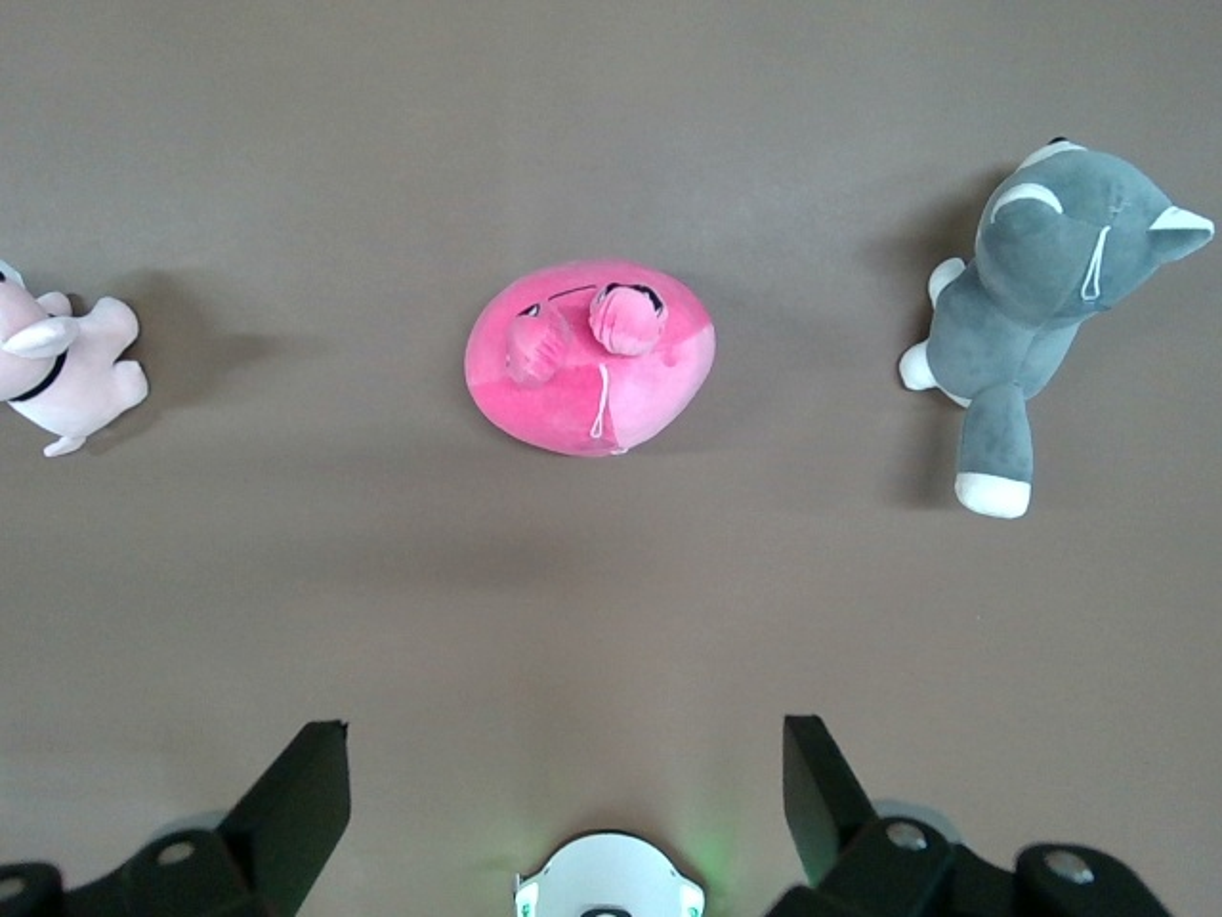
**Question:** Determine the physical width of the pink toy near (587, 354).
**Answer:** Approx. 180 millimeters.

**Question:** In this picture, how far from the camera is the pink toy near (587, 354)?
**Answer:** Approx. 491 millimeters.

